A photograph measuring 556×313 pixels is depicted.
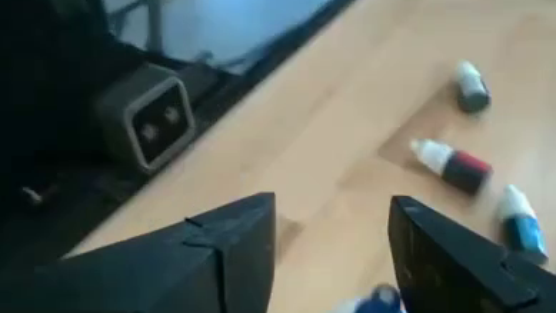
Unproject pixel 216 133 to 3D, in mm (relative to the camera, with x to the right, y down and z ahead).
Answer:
(-40, -15, 310)

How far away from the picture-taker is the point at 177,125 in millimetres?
278

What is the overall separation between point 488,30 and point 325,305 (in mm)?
300

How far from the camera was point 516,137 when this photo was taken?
301 mm

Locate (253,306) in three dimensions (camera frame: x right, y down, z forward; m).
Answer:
(-0.004, 0.026, 0.081)

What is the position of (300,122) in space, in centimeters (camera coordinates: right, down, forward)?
(1.6, -2.4, 31.7)

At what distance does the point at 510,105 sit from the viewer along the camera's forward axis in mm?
325

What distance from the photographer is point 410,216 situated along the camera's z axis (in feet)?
0.300

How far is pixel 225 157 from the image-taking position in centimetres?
29.4

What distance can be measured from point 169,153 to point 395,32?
23.1 cm

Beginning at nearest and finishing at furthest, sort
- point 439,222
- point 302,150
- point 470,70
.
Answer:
point 439,222 → point 302,150 → point 470,70

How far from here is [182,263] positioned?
5.9 centimetres

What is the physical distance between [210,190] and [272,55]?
14.5 cm

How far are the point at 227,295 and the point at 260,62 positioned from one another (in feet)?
1.028

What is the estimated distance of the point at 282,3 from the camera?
43.9cm

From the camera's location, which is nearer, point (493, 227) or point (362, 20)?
point (493, 227)

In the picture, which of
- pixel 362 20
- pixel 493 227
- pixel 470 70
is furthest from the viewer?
pixel 362 20

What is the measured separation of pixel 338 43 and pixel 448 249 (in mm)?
330

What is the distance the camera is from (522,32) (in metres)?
0.396

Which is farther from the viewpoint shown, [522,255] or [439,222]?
[522,255]

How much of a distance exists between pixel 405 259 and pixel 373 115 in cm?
23.6

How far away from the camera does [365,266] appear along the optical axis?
0.778 ft

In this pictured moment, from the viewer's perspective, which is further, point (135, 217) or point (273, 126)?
point (273, 126)
